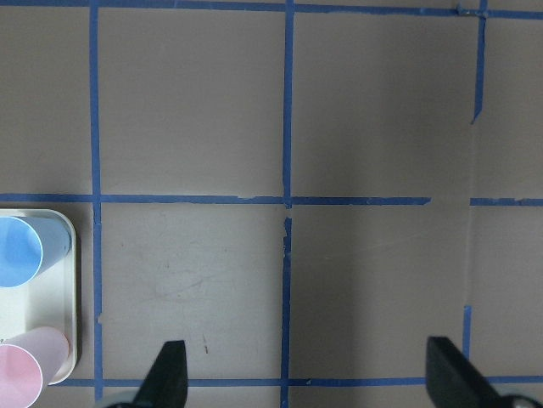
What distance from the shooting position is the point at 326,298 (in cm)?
51.4

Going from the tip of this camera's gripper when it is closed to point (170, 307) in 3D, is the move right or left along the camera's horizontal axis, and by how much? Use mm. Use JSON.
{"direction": "left", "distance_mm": 145}

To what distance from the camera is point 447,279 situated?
51.8 centimetres

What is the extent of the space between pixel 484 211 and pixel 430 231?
76 millimetres

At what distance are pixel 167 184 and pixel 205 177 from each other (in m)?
0.05

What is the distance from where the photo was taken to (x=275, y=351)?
0.52 meters

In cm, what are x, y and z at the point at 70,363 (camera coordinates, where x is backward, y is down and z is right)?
(-49.6, 19.9, -25.7)

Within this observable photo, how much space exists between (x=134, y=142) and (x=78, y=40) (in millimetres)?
140

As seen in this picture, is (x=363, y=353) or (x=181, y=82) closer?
(x=181, y=82)

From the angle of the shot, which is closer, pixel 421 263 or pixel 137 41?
pixel 137 41

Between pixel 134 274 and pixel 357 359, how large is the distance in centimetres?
31.2

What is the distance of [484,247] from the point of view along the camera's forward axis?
1.696 feet

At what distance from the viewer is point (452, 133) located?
1.658 ft

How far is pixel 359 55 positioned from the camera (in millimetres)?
494

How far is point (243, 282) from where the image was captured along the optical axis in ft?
1.67

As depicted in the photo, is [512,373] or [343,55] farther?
[512,373]

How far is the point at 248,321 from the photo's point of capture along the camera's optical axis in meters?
0.51

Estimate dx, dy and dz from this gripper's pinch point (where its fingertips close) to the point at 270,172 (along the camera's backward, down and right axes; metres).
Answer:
(-0.340, -0.100, -0.017)

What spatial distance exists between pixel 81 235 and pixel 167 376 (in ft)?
1.41

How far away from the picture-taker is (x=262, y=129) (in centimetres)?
49.6

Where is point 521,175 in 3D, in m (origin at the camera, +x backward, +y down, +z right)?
(-0.512, -0.039, 0.323)

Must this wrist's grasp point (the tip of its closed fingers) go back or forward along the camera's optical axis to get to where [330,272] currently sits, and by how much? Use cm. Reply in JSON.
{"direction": "forward", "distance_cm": 35.1}

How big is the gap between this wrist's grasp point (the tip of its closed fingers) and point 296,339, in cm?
37.5

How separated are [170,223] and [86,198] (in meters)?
0.11

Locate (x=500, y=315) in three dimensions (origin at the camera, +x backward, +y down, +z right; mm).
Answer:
(-524, 147, 302)
